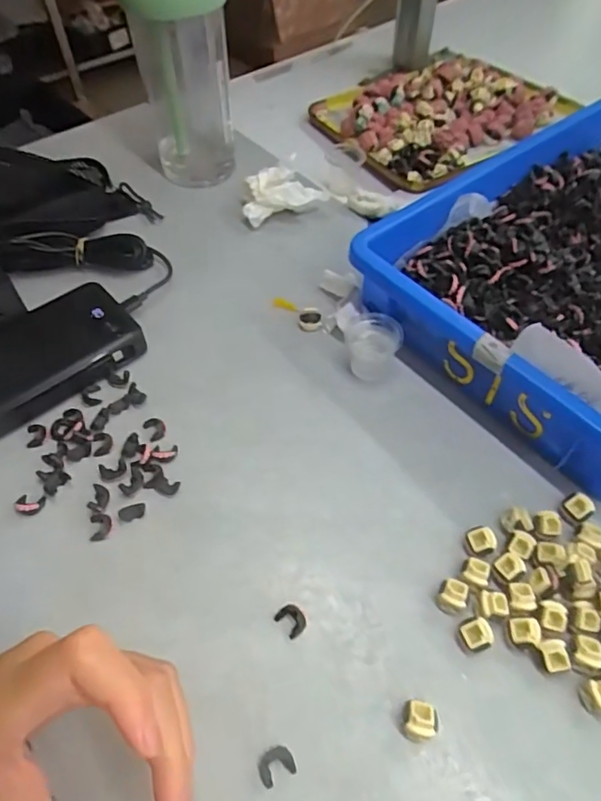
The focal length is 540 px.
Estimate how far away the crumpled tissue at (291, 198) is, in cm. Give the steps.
Edges: (245, 220), (326, 192)
Real size: about 7.7 cm
Apparent size = sqrt((326 - 245)^2 + (220 - 192)^2) = 86 px
Depth = focal length * real size / apparent size = 540 * 7.7 / 86 = 48.3 cm
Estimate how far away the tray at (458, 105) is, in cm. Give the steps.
Edges: (309, 120), (580, 105)
Real size: about 29.6 cm
Apparent size = sqrt((580 - 309)^2 + (120 - 105)^2) = 271 px
Depth = focal length * real size / apparent size = 540 * 29.6 / 271 = 59.0 cm
